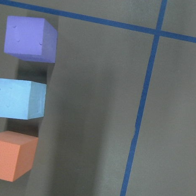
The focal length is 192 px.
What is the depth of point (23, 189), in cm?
36.8
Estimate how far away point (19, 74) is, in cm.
36.9
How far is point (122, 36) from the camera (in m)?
0.365
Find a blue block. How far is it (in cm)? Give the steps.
Pixel: (18, 98)
Edge pixels: (17, 119), (20, 80)
Size in the image = √((20 - 17)² + (119 - 80)²) = 39 px
True size ≈ 6.2 cm
Depth = focal length × true size / size in the image = 192 × 6.2 / 39 = 30.5 cm
